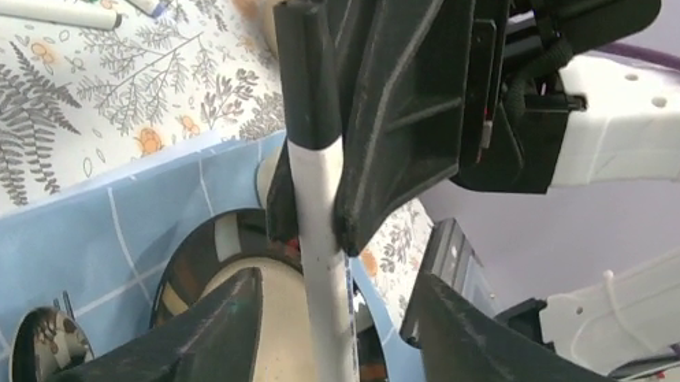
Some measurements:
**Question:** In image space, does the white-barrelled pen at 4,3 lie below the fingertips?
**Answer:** no

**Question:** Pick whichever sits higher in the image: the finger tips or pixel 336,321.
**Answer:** the finger tips

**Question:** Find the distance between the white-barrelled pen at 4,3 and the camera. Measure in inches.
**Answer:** 11.9

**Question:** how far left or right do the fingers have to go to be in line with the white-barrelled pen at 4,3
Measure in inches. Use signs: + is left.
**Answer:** 7.6

